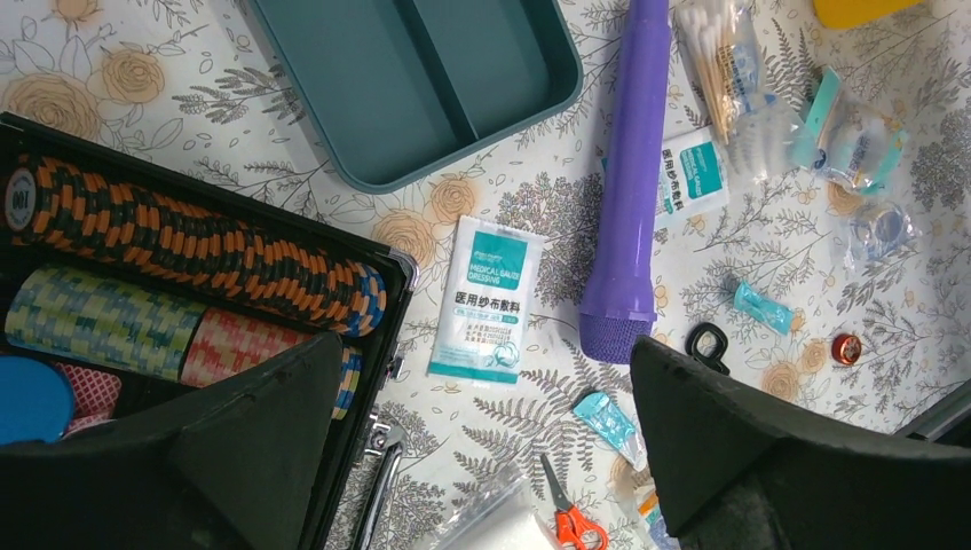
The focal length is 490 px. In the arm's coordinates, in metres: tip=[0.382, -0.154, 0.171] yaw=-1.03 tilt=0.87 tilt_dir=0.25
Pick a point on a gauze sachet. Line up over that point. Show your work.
Gauze sachet: at (494, 272)
Going straight down, the gripper lands at: (414, 304)
Error right in the image ≈ 0.058 m
Error up in the image ≈ 0.014 m
Image right, in the arm's axes = (cos(yaw), sin(yaw)) = (cos(-1.03), sin(-1.03)) = (0.515, -0.857)
Image up, in the arm's axes = (-sin(yaw), cos(yaw)) = (0.857, 0.515)
Move = error right × image right + error up × image up = 0.058 × (0.515, -0.857) + 0.014 × (0.857, 0.515) = (0.042, -0.042) m
Goal = tip + move = (0.382, -0.154) + (0.042, -0.042) = (0.424, -0.196) m
Distance to move = √(0.042² + (-0.042)²) = 0.059 m
Lined up before the move (within 0.02 m)? 0.059 ≥ 0.02, so no
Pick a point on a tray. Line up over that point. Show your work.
Tray: at (426, 77)
Going straight down, the gripper lands at: (414, 304)
Error right in the image ≈ 0.014 m
Error up in the image ≈ 0.130 m
Image right, in the arm's axes = (cos(yaw), sin(yaw)) = (cos(-1.03), sin(-1.03)) = (0.515, -0.857)
Image up, in the arm's axes = (-sin(yaw), cos(yaw)) = (0.857, 0.515)
Move = error right × image right + error up × image up = 0.014 × (0.515, -0.857) + 0.130 × (0.857, 0.515) = (0.119, 0.055) m
Goal = tip + move = (0.382, -0.154) + (0.119, 0.055) = (0.501, -0.099) m
Distance to move = √(0.119² + 0.055²) = 0.131 m
Lined up before the move (within 0.02 m)? 0.131 ≥ 0.02, so no
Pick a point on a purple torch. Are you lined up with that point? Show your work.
Purple torch: at (618, 315)
Going straight down, the gripper lands at: (414, 304)
Error right in the image ≈ 0.122 m
Error up in the image ≈ -0.010 m
Image right, in the arm's axes = (cos(yaw), sin(yaw)) = (cos(-1.03), sin(-1.03)) = (0.515, -0.857)
Image up, in the arm's axes = (-sin(yaw), cos(yaw)) = (0.857, 0.515)
Move = error right × image right + error up × image up = 0.122 × (0.515, -0.857) + (-0.010) × (0.857, 0.515) = (0.054, -0.110) m
Goal = tip + move = (0.382, -0.154) + (0.054, -0.110) = (0.436, -0.264) m
Distance to move = √(0.054² + (-0.110)²) = 0.123 m
Lined up (within 0.02 m)? 0.123 ≥ 0.02, so no
